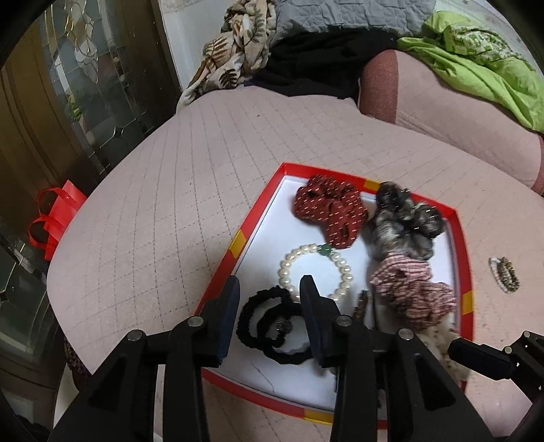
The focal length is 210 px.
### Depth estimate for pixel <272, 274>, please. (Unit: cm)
approximately 20.3 cm

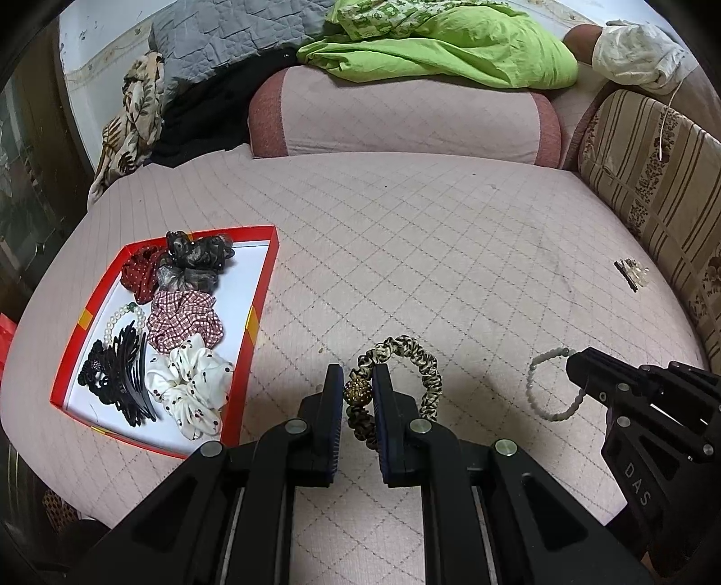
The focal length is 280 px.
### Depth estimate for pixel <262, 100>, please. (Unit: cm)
approximately 48.9 cm

